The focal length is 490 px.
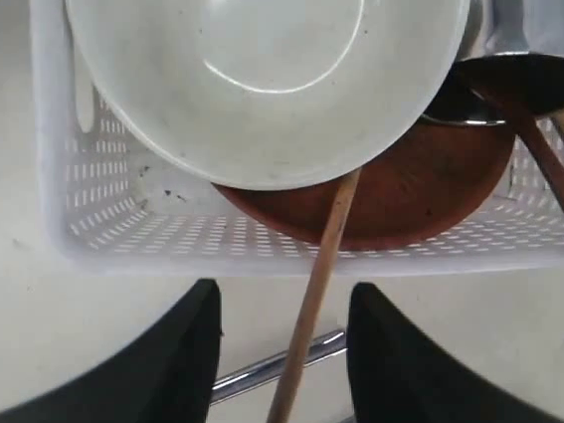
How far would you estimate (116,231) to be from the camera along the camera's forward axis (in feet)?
0.618

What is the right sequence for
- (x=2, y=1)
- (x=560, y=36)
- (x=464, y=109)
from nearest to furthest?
(x=560, y=36) → (x=464, y=109) → (x=2, y=1)

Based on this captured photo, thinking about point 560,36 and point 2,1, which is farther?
point 2,1

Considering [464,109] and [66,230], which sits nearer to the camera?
[66,230]

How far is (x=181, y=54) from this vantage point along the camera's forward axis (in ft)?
0.612

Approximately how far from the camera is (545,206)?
21.9 centimetres

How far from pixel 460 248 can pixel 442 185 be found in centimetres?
2.9

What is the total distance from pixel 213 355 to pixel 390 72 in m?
0.117

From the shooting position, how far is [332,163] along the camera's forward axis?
0.170m

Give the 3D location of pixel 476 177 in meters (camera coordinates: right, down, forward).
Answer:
(0.079, -0.014, 0.200)

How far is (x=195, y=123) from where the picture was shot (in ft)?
0.587

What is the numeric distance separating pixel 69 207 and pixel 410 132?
0.137m

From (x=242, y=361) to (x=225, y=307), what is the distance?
30 millimetres

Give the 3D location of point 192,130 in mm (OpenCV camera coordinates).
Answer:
(-33, -29, 177)

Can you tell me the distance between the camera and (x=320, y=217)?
183 mm

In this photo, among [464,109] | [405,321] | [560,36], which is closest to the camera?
[405,321]

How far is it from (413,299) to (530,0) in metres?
0.158

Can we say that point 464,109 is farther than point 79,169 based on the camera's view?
Yes

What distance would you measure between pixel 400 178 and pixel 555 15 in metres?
0.077

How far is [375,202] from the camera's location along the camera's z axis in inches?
7.67

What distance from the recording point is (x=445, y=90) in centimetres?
19.9

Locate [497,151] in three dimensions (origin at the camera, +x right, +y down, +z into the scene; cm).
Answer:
(8.8, -2.4, 20.3)

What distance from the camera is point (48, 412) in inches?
2.40
